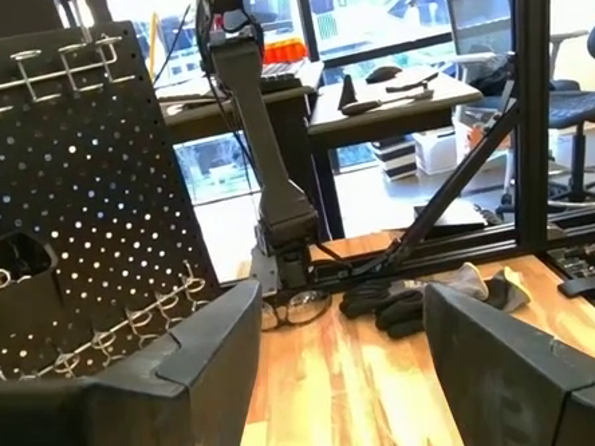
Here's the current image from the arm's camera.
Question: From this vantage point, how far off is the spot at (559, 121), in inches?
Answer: 70.7 in

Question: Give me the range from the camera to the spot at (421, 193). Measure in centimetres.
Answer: 294.3 cm

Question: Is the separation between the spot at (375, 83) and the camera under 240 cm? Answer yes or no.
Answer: Yes

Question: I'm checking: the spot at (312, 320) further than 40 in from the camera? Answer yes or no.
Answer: No

